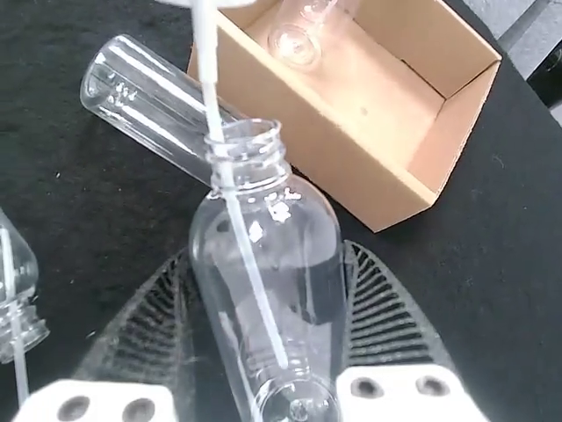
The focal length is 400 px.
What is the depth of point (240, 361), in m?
0.128
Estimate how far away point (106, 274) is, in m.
0.188
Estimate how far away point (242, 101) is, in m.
0.231
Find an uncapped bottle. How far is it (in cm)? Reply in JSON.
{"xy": [150, 97], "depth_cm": 19.9}
